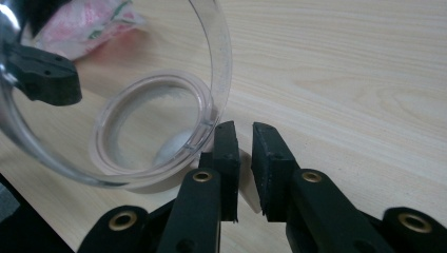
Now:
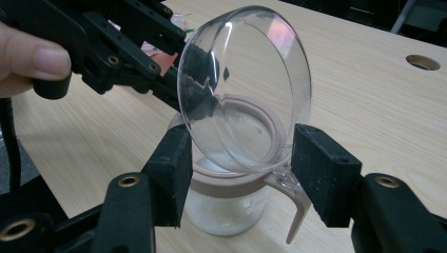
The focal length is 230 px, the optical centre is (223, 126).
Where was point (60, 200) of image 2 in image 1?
[49, 220]
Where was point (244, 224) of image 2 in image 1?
hidden
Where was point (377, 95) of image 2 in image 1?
[355, 10]
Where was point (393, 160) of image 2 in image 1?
[377, 84]
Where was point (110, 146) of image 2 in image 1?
[82, 153]
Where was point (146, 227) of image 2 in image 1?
on the gripper
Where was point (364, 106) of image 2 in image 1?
[339, 30]
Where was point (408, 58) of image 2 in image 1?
out of view
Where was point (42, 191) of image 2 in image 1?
hidden
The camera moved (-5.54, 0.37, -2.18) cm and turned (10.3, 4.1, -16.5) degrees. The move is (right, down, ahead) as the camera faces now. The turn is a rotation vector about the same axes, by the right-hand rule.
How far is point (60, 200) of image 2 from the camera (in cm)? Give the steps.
Same point in image 1: (49, 220)
Lens distortion: small
Corrected for the turn = (49, 220) rotated by (-10.3, -4.1, 16.5) degrees = (-23, 214)
Parallax in x = -23 - 60 = -83 px
Pixels from centre = -23 - 223 = -246 px
Depth = (focal length * move right - pixels from centre * move ahead) / parallax = (230 * (-5.54) - (-246) * (-2.18)) / (-83) = (-1274.2 - 536.28) / (-83) = -1810.48 / (-83) = 21.8 cm
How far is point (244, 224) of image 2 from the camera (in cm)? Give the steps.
Same point in image 1: hidden, so can't triangulate
Depth by eye ≈ 19.6 cm
